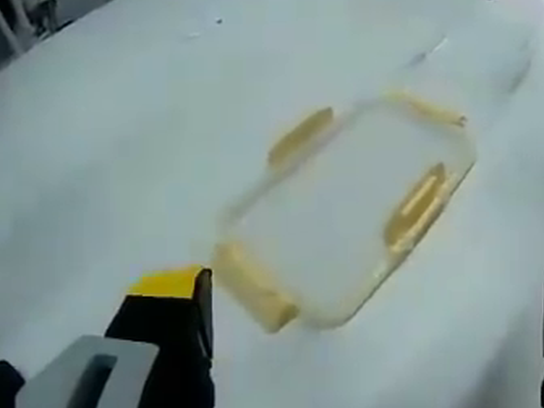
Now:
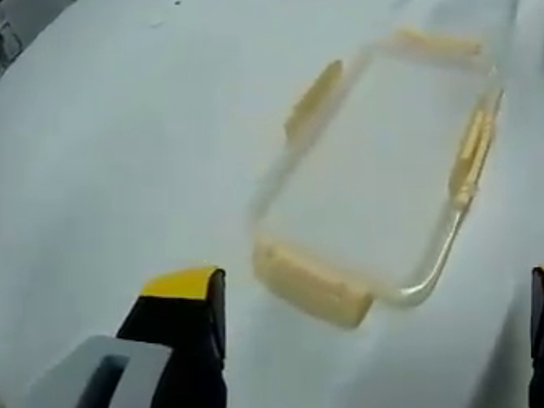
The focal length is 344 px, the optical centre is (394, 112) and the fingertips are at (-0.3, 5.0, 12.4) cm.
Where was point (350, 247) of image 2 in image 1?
[291, 266]
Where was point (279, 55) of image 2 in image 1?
[289, 90]
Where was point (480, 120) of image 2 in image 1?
[430, 185]
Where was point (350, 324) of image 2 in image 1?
[271, 328]
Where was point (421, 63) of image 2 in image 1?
[408, 123]
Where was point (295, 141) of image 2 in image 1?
[277, 168]
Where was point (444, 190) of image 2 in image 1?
[379, 239]
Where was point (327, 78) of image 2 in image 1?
[316, 121]
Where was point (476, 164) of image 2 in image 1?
[421, 222]
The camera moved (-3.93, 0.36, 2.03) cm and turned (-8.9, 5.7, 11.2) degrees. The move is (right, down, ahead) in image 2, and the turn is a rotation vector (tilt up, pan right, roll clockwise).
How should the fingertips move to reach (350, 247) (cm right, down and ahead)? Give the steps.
Same point in image 1: (291, 266)
Lens distortion: too large to triangulate
Estimated depth ≈ 16.4 cm
Right of the camera ≈ -2.2 cm
Down from the camera ≈ 6.9 cm
Offset = (right, down, depth) - fingertips = (-2.2, 6.9, 16.4) - (-0.3, 5.0, 12.4) = (-1.9, 1.9, 4.0) cm
If I closed now, would that point be between the fingertips? no
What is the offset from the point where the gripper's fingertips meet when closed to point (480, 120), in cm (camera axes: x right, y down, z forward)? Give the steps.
Same point in image 1: (430, 185)
Lens distortion: small
With the camera's turn undone = (430, 185) rotated by (8.9, -5.7, -11.2) degrees = (403, 126)
Parallax in x = 403 - 480 = -77 px
Pixels from centre = 403 - 394 = 9 px
Depth = (focal length · move right - pixels from centre · move ahead) / parallax = (344 · (-3.93) - 9 · 2.03) / (-77) = (-1351.92 - 18.27) / (-77) = -1370.19 / (-77) = 17.8 cm
Right of the camera = (x - centre x) · depth / focal length = (480 - 394) · 17.8 / 344 = 4.5 cm
Down from the camera = (y - centre y) · depth / focal length = (120 - 112) · 17.8 / 344 = 0.4 cm
Offset = (right, down, depth) - fingertips = (4.5, 0.4, 17.8) - (-0.3, 5.0, 12.4) = (4.8, -4.6, 5.4) cm
If I closed now, would that point be between the fingertips? no
